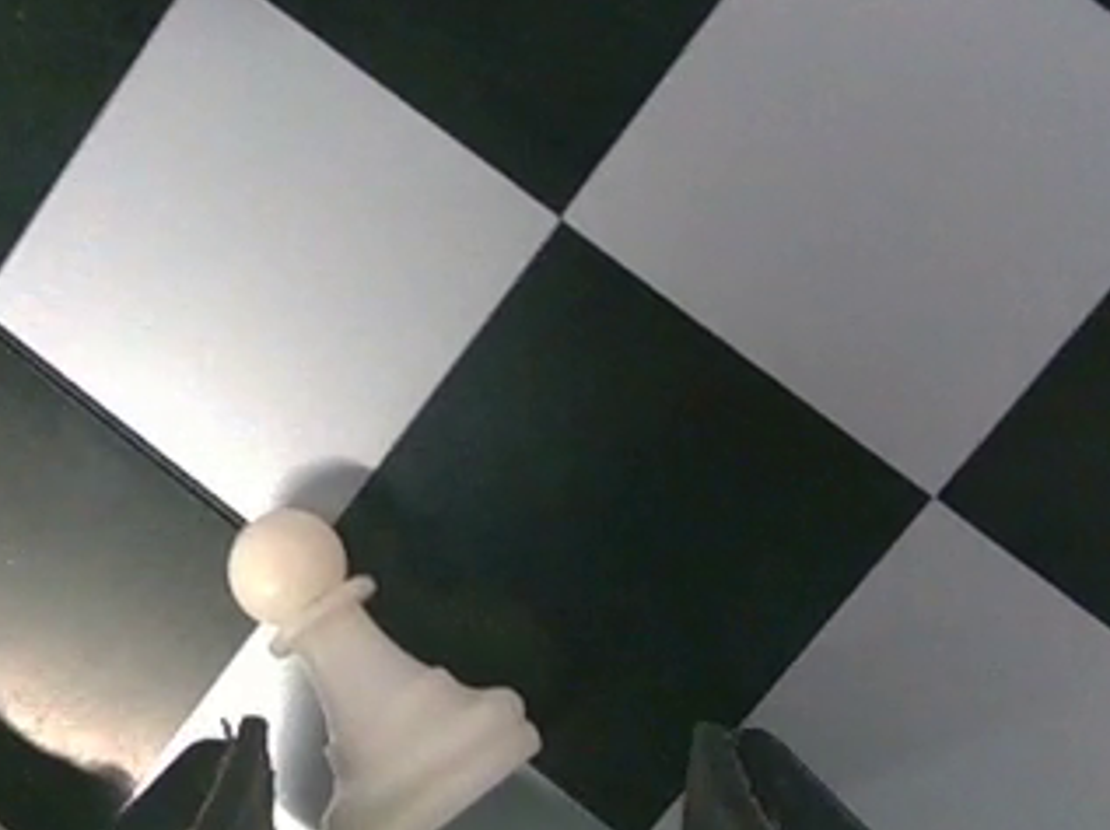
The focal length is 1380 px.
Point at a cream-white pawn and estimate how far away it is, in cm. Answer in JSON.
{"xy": [428, 744], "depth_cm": 8.8}
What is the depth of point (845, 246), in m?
0.09
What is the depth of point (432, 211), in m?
0.10
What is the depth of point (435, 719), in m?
0.09
